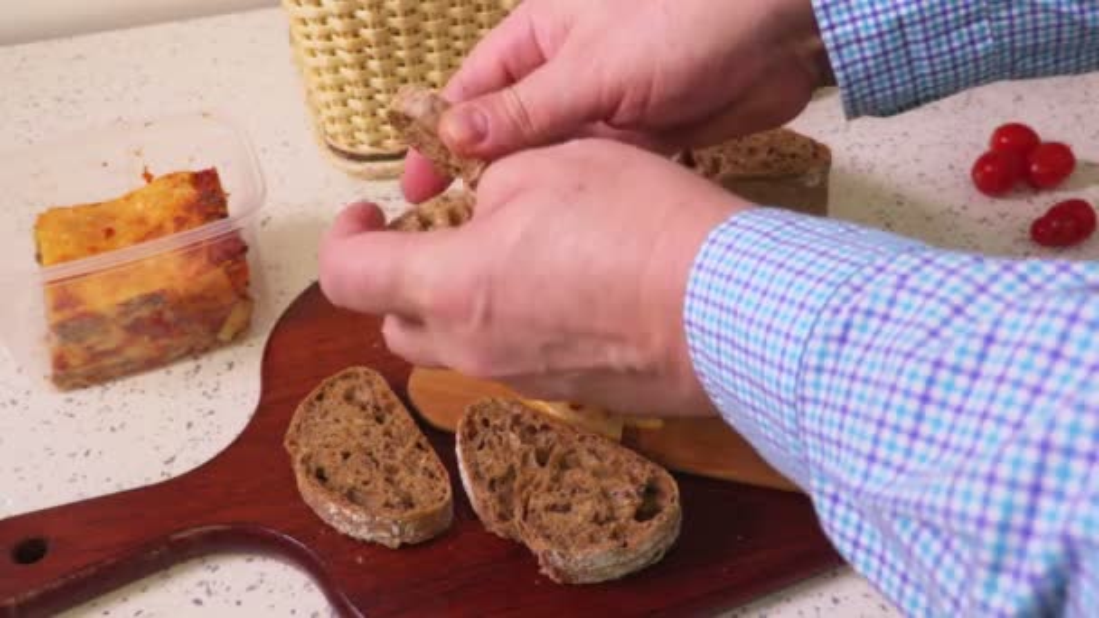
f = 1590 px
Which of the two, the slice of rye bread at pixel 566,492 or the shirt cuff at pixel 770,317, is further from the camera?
My answer is the slice of rye bread.

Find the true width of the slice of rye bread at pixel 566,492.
5.6 cm, roughly.

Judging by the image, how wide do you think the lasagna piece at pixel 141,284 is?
Something like 8.6 cm.

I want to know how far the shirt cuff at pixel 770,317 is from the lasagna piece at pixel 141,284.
roughly 33.1 cm

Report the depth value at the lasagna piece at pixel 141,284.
Looks like 73.6 cm.

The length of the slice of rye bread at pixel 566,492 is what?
close to 10.2 cm

